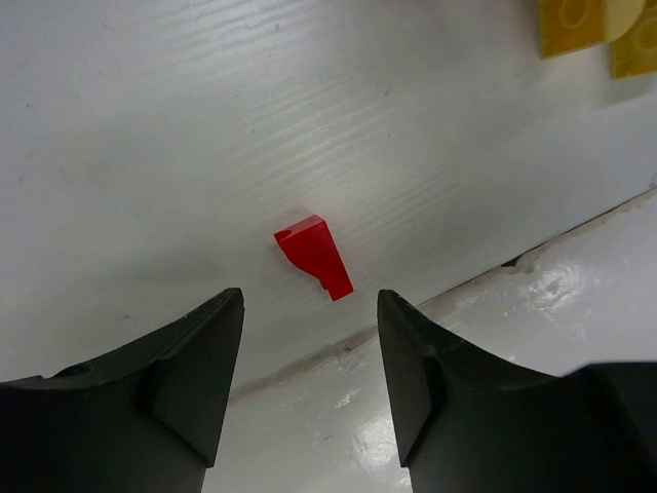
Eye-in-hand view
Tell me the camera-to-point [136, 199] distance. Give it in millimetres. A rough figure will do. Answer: 145
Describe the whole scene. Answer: A small red sloped piece lies on a pale, scuffed surface, just beyond two black gripper fingers. Yellow pieces that look like toy bricks are partly visible in the top right corner. A glossy whitish strip runs diagonally across the lower right, separated from the rest of the surface by a dark, worn seam.
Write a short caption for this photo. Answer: Red block between gripper fingers
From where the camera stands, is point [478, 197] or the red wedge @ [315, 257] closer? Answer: red wedge @ [315, 257]
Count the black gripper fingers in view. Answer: Two
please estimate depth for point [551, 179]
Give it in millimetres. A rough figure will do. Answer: 189
